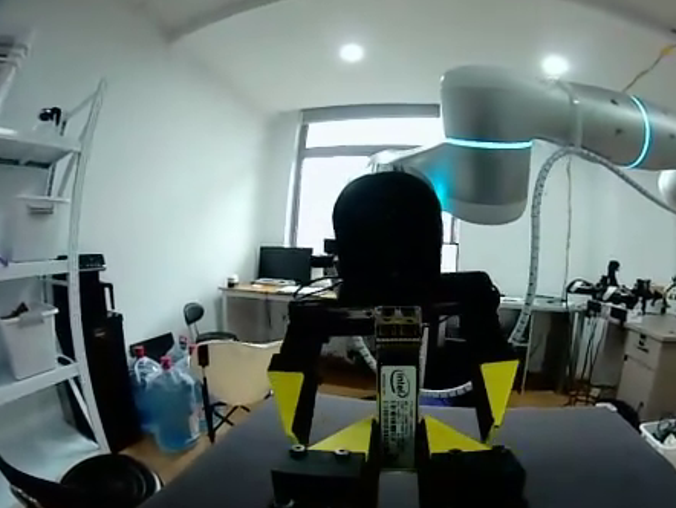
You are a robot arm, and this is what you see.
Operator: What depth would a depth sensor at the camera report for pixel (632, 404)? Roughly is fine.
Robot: About 4 feet.
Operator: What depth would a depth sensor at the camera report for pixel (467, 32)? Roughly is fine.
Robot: About 5 feet.
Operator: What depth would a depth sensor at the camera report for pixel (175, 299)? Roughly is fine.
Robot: About 7 feet.
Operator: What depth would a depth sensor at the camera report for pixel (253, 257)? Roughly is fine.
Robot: About 11 feet.
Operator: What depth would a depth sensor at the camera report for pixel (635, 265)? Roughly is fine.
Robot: About 7 feet.
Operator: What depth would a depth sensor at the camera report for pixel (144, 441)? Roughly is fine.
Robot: About 5 feet.
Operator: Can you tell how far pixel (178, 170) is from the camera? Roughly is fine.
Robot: About 7 feet.
